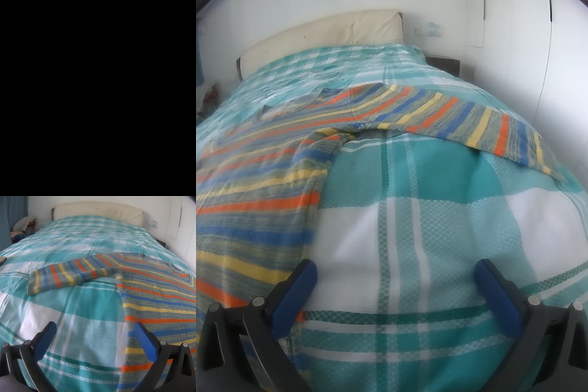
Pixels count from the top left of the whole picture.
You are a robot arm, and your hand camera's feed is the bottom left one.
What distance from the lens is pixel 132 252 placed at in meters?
0.352

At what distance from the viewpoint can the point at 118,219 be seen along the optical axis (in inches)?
45.11

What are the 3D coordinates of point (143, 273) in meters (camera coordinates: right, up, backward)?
(0.139, 0.061, -0.255)

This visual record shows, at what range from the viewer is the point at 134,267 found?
279 millimetres

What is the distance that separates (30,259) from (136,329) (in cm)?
41.4

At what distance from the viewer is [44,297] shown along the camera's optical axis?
6.71 inches

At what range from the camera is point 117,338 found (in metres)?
0.128

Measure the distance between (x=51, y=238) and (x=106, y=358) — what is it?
740mm

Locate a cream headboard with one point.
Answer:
(99, 211)

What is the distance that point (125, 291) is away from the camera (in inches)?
7.45

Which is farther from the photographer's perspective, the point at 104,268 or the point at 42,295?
the point at 104,268

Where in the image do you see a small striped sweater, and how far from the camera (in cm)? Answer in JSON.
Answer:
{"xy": [163, 299], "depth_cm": 18.5}

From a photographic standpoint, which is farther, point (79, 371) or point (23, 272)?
point (23, 272)

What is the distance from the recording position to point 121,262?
11.40 inches

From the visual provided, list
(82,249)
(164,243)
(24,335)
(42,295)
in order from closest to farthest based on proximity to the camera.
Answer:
1. (24,335)
2. (42,295)
3. (82,249)
4. (164,243)

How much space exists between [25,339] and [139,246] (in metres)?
0.585

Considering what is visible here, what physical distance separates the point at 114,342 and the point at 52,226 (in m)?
1.660

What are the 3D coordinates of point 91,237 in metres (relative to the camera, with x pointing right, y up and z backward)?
(-0.038, 0.361, -0.522)

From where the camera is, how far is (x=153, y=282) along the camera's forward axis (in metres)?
0.232
